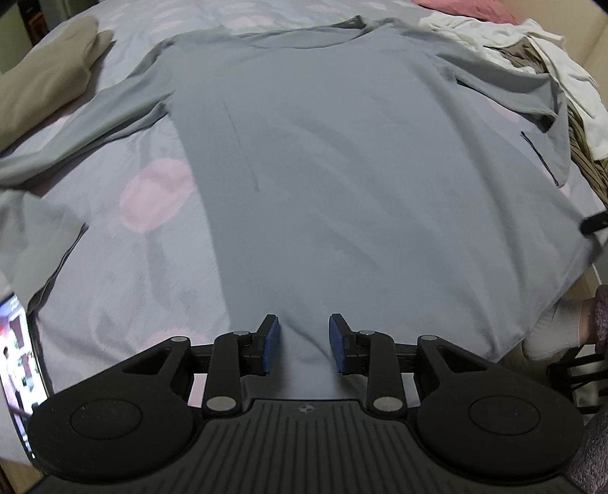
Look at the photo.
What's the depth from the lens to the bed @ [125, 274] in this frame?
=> 178 millimeters
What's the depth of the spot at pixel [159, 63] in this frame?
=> 283 millimeters
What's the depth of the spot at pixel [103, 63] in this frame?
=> 302 millimeters
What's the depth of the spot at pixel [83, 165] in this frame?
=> 212 millimeters
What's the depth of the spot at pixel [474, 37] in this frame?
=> 337 millimeters
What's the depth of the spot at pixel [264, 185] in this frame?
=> 210 millimeters
